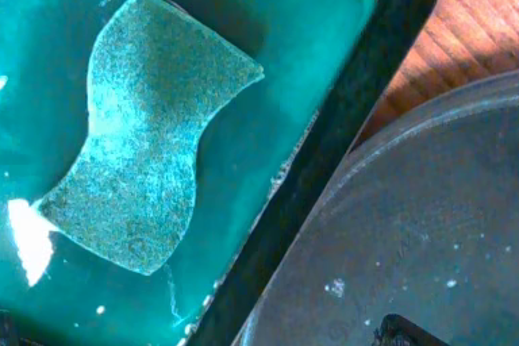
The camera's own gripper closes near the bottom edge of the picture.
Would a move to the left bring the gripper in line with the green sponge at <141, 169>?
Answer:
yes
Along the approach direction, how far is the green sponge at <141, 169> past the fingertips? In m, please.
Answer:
around 0.129 m
